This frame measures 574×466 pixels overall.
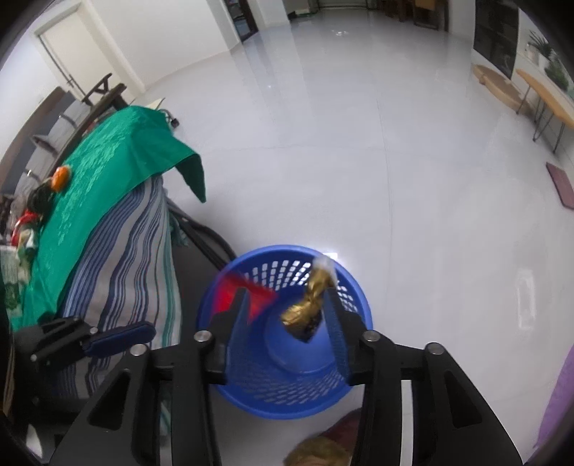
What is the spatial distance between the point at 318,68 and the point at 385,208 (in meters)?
1.07

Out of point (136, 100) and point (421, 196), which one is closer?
point (421, 196)

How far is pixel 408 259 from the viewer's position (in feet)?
1.58

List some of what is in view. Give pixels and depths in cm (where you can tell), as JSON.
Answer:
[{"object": "red wrapper", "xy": [259, 299], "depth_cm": 40.0}, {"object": "blue plastic basket", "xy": [273, 394], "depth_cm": 28.9}, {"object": "gold foil wrapper", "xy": [310, 305]}, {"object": "green cloth", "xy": [118, 158], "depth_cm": 18.1}, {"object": "blue-striped cloth", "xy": [122, 258], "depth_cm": 17.7}]

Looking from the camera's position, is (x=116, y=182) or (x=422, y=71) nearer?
(x=116, y=182)

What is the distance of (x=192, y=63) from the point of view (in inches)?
69.83

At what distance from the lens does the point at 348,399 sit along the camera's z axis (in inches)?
14.31

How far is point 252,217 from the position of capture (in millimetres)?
649

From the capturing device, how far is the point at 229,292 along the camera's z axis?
332 millimetres

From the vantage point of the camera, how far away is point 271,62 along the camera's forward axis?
1.25m

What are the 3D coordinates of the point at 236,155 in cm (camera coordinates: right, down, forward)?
(-18.5, -31.8, 80.3)

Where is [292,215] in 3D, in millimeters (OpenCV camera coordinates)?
(22, -60, 617)

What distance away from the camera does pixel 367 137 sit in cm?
69.2

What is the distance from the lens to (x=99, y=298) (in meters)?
0.14

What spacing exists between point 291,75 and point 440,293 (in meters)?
1.32

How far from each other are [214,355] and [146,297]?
17.2 centimetres

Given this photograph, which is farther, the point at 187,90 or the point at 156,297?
the point at 187,90

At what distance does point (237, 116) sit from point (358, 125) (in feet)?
1.89
